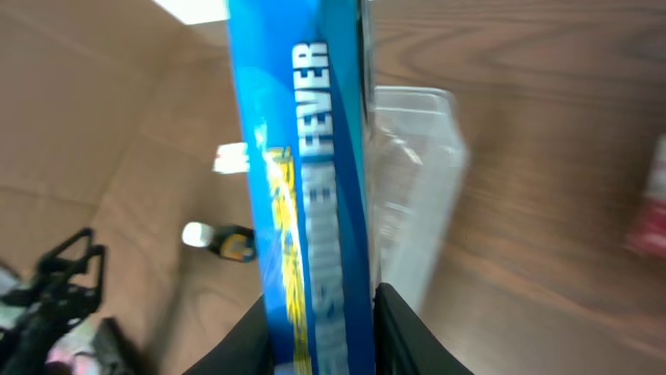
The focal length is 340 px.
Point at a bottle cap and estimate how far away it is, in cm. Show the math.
Position in the image: (198, 232)
Edge pixels: (182, 231), (212, 238)
Apparent size = √((212 − 182)² + (238 − 231)²) = 31 px
Real size ≈ 4.2 cm
Distance from the camera = focal length × real size / apparent size = 340 × 4.2 / 31 = 46.1 cm
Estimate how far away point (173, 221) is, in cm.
69.7
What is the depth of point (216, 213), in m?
0.62
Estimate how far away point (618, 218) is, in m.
0.28
